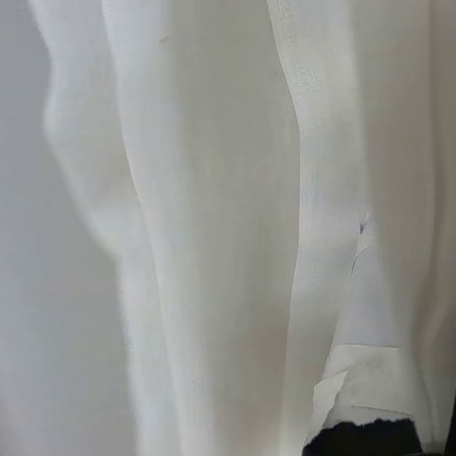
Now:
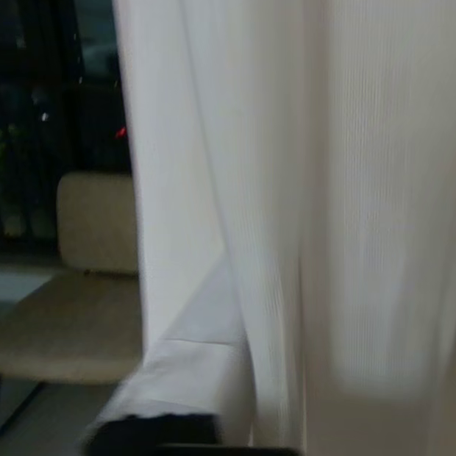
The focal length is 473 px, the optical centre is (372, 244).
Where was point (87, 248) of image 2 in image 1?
out of view
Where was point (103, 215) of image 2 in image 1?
out of view
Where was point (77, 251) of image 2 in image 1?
out of view
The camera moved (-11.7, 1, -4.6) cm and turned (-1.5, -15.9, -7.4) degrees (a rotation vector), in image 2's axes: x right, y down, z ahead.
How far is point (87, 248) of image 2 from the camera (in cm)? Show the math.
Match in image 1: out of view, so can't triangulate
Estimated depth: about 179.4 cm
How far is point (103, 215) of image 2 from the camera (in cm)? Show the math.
Match in image 1: out of view, so can't triangulate
Estimated depth: about 175.8 cm
